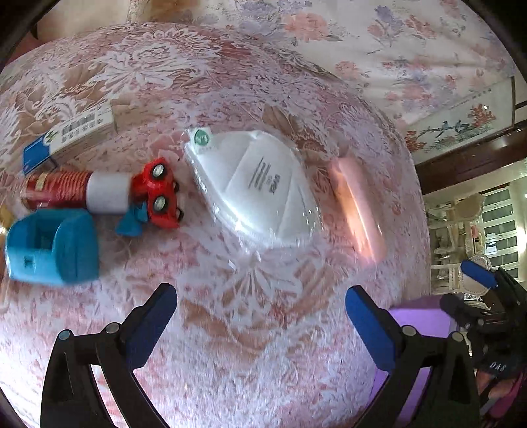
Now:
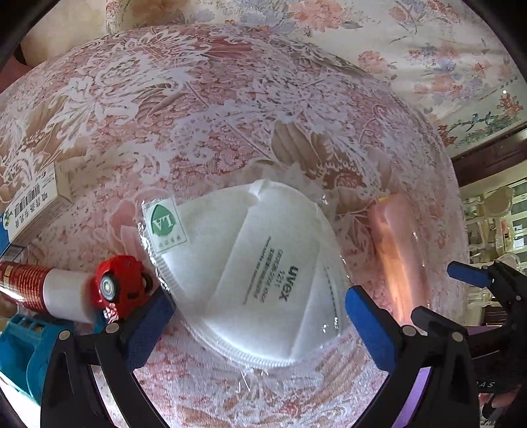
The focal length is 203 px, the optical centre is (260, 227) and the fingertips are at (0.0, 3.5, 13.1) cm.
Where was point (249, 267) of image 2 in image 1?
[252, 167]
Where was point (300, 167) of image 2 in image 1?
[280, 132]
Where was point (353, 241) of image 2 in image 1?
[317, 184]
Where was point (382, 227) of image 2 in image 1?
[338, 175]
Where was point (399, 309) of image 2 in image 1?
[358, 242]
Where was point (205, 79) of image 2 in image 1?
[218, 71]
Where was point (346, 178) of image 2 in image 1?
[311, 145]
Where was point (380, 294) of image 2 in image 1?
[341, 227]
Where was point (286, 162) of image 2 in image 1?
[271, 128]
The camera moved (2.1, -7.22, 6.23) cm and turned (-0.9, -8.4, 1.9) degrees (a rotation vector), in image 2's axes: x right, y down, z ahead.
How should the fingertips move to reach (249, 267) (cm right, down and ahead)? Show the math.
In image 1: (252, 167)
Lens distortion: small
With the camera's turn undone = (252, 167) rotated by (0.9, 8.4, -1.9) degrees = (280, 163)
Shift in y = 163 − 267 = -104 px
Pixels from centre = 163 − 227 = -64 px
Depth = (focal length × move down − pixels from centre × move ahead) / shift = (203 × (-7.22) − (-64) × 6.23) / (-104) = (-1465.66 − (-398.72)) / (-104) = -1066.94 / (-104) = 10.3 cm
Right of the camera = (x − centre x) × depth / focal length = (249 − 260) × 10.3 / 203 = -0.6 cm
Down from the camera = (y − centre y) × depth / focal length = (267 − 227) × 10.3 / 203 = 2.0 cm
From the fingertips = (right, down, depth) − fingertips = (-0.6, 2.0, 10.3) − (0.0, 3.5, 13.1) = (-0.6, -1.5, -2.8) cm
Between the fingers? no
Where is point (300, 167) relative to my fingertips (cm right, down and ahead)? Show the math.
In image 1: (280, 132)
Lens distortion: too large to triangulate
Depth by eye ≈ 16.0 cm
Right of the camera ≈ 3.3 cm
Down from the camera ≈ -5.0 cm
From the fingertips = (right, down, depth) − fingertips = (3.3, -5.0, 16.0) − (0.0, 3.5, 13.1) = (3.3, -8.5, 2.9) cm
Between the fingers? no
